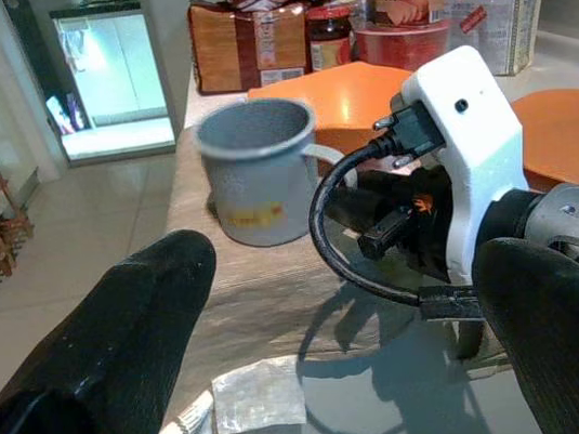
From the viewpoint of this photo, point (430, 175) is 214 millimeters away.
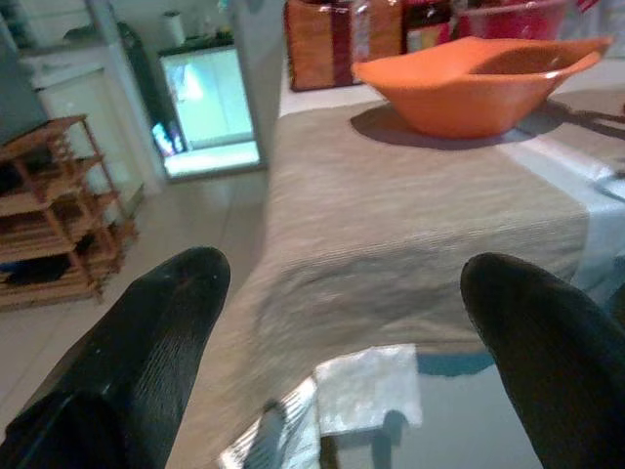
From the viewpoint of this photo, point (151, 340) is 64 millimeters away.
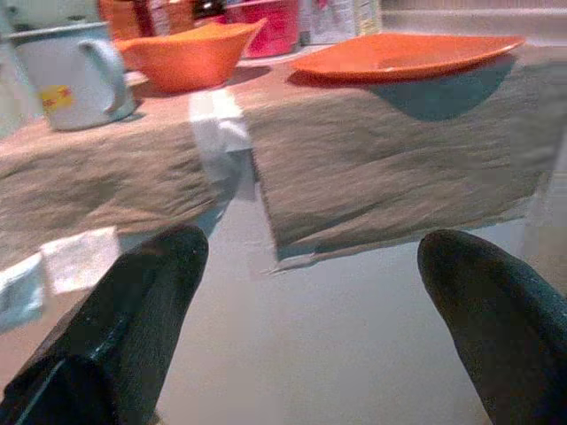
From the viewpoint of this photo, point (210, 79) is 416 millimeters away.
